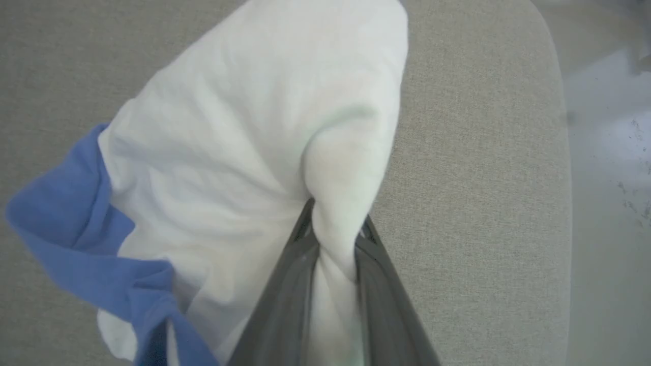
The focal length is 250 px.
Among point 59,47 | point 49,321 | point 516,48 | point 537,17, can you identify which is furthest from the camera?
point 537,17

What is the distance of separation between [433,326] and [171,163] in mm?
190

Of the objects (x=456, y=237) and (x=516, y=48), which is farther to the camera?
(x=516, y=48)

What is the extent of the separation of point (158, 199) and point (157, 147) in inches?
1.03

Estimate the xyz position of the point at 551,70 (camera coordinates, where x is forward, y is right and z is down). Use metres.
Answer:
(0.253, 0.236, -0.117)

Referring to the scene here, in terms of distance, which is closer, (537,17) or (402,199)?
(402,199)

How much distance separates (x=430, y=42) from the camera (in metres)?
0.219

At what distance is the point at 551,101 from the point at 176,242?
0.337 m

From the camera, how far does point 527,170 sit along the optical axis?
0.219 meters

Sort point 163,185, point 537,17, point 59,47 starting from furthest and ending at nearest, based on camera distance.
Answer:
point 537,17 → point 59,47 → point 163,185

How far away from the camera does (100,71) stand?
0.535 ft

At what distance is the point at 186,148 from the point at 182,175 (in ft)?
0.051

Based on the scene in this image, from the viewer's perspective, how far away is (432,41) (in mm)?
220

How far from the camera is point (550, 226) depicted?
21.5cm

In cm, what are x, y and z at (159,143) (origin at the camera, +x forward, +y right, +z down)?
(9.8, -6.6, -1.6)

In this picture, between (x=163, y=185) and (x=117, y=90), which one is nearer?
(x=163, y=185)

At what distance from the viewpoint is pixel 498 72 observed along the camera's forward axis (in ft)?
0.757

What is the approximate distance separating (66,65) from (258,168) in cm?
17.8

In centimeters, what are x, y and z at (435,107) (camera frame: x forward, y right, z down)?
(20.6, 9.1, -6.2)

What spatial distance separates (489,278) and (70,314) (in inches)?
11.18

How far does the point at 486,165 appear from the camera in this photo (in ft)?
0.686

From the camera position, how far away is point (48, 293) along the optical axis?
0.461 ft

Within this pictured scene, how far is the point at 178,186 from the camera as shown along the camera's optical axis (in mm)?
108
